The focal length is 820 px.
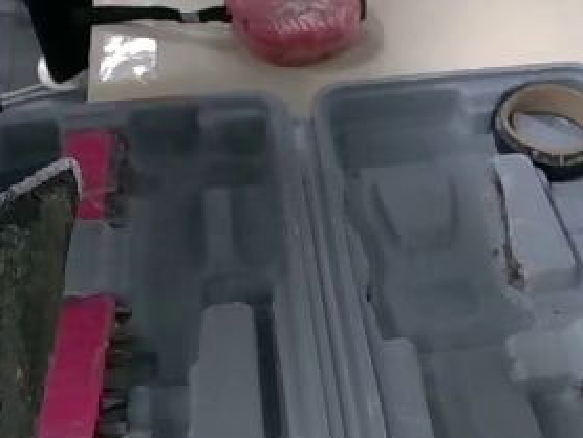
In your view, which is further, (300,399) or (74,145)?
(74,145)

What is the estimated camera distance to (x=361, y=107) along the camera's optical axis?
313 millimetres

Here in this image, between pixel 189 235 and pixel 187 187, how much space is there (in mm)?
24

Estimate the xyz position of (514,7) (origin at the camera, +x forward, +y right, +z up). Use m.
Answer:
(0.381, 0.105, 0.100)

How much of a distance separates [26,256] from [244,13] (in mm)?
292

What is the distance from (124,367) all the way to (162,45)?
0.176m

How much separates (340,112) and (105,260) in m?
0.104

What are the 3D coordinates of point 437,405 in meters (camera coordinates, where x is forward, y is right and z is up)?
(0.239, 0.041, -0.052)

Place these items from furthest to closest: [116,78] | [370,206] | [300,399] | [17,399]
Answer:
[116,78], [370,206], [300,399], [17,399]

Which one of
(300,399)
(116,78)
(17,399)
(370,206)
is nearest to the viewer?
(17,399)

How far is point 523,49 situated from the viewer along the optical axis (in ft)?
1.180

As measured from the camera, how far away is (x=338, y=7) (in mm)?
350

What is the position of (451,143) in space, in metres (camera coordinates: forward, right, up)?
(0.312, 0.061, 0.029)

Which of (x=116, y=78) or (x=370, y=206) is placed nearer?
(x=370, y=206)

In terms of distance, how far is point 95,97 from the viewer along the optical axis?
13.70 inches

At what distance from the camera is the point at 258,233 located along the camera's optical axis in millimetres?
283

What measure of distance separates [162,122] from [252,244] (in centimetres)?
6.2

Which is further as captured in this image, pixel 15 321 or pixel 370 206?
pixel 370 206

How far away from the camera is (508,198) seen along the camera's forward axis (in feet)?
0.942

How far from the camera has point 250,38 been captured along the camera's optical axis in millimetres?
358

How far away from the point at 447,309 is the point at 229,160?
0.099 m

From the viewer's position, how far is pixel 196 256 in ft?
0.904

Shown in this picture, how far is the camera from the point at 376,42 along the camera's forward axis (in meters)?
0.365
